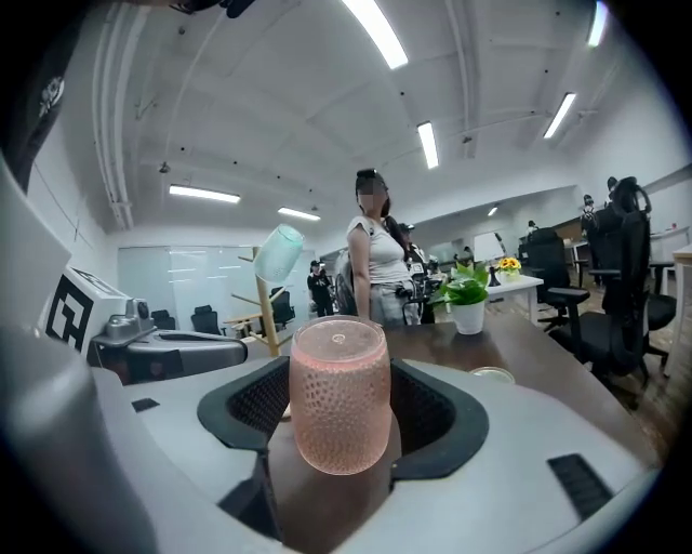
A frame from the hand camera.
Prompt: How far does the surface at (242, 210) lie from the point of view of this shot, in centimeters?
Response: Around 361.1 cm

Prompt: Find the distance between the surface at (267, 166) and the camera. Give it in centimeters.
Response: Around 284.8 cm

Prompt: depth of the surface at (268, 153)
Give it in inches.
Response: Around 99.0 in

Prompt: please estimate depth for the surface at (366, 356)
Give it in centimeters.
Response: Around 7.5 cm

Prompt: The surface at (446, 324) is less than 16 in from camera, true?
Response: No

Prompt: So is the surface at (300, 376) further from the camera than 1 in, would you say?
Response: Yes

